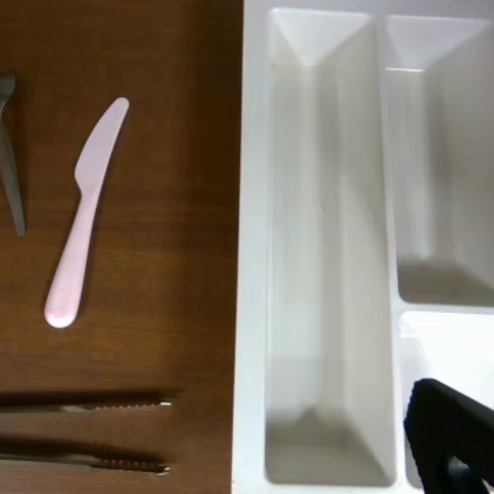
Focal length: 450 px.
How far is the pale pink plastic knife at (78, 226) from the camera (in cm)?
32.9
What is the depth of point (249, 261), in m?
0.262
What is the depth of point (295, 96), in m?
0.338
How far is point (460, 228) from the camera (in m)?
0.315
